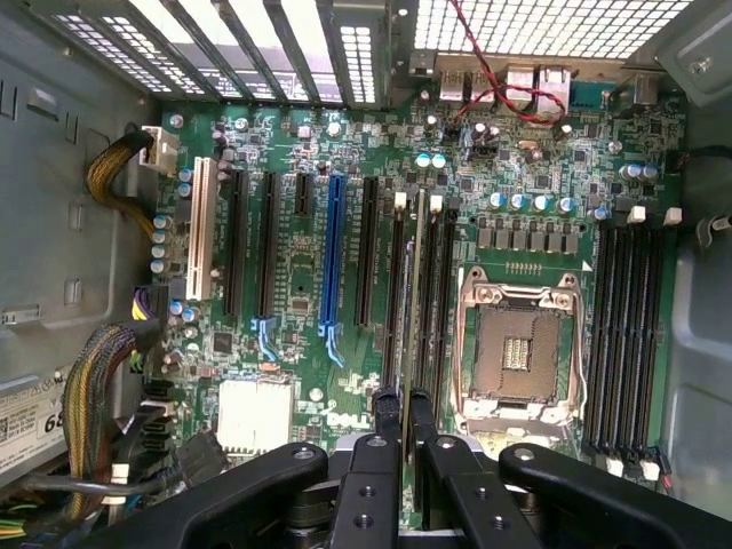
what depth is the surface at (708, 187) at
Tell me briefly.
The surface at (708, 187) appears at a camera distance of 10 in.
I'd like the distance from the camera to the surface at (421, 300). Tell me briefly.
From the lens, the surface at (421, 300) is about 11 in away.
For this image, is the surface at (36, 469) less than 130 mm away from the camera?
no
